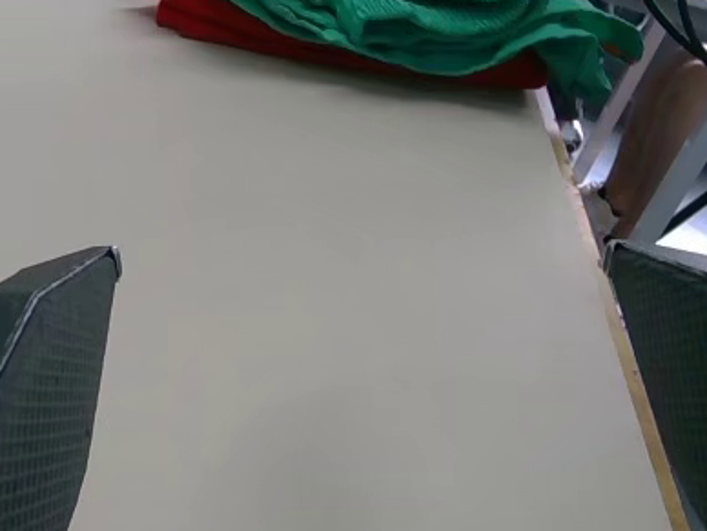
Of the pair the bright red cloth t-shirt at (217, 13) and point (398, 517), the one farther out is the bright red cloth t-shirt at (217, 13).
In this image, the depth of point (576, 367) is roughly 0.21 m.
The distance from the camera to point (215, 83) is 0.29 m.
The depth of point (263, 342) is 0.17 m.
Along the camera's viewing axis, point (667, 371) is 0.09 m out.
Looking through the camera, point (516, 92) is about 0.40 m away.
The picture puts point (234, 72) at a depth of 0.31 m.
